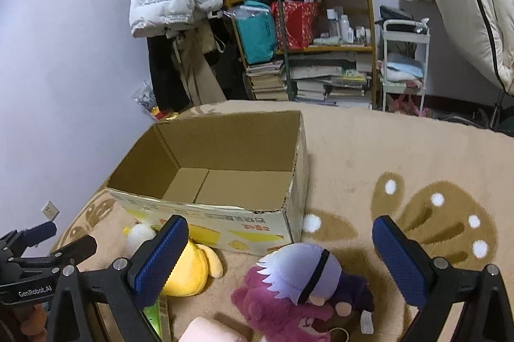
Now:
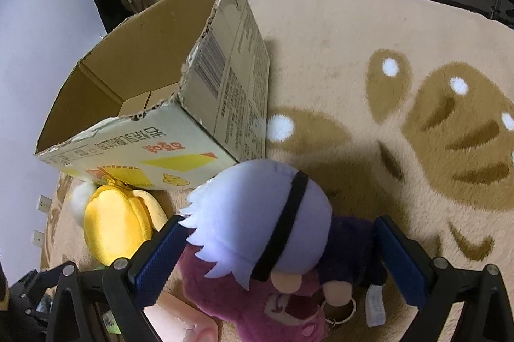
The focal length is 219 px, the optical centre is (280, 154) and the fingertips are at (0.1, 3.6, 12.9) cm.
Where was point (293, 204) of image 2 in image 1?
[322, 263]
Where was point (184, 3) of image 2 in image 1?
[261, 120]
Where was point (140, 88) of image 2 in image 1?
[199, 163]
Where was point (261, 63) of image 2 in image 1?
[306, 176]
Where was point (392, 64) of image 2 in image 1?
[392, 184]
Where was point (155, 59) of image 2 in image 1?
[223, 150]
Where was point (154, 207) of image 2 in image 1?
[215, 259]
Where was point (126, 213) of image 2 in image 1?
[193, 259]
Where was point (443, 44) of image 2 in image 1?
[433, 164]
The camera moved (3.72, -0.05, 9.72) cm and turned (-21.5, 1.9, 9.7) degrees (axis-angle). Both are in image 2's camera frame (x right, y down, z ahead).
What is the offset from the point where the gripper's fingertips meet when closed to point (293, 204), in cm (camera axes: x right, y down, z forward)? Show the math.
Match in image 1: (322, 263)
Lens distortion: too large to triangulate
Depth by eye ≈ 9.0 cm
Right of the camera = (x - centre x) · depth / focal length = (293 - 280) · 9.0 / 219 = 0.5 cm
Down from the camera = (y - centre y) · depth / focal length = (204 - 154) · 9.0 / 219 = 2.1 cm
From the fingertips = (right, down, depth) - fingertips = (0.5, 2.1, 9.0) - (0.1, 3.6, 12.9) = (0.4, -1.5, -3.9) cm
Would the fingertips close on that exact spot? no
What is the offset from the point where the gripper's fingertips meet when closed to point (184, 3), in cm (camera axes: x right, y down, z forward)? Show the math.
Match in image 1: (261, 120)
Lens distortion: too large to triangulate
Depth by eye ≈ 14.7 cm
Right of the camera ≈ -8.7 cm
Down from the camera ≈ -13.6 cm
From the fingertips = (right, down, depth) - fingertips = (-8.7, -13.6, 14.7) - (0.1, 3.6, 12.9) = (-8.8, -17.2, 1.8) cm
Would the fingertips close on that exact spot? no
